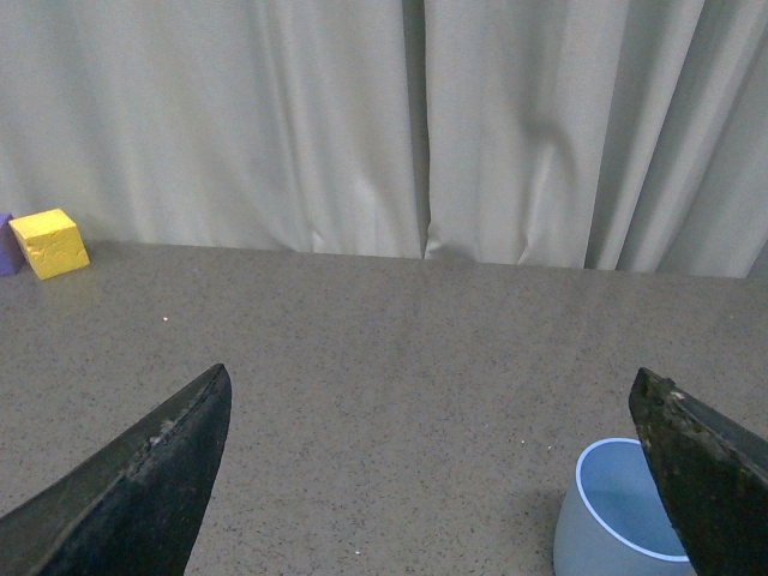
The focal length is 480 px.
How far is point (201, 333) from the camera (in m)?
0.53
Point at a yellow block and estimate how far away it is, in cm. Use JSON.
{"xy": [48, 240], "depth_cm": 58.4}
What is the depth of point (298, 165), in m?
0.61
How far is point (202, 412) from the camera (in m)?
0.08
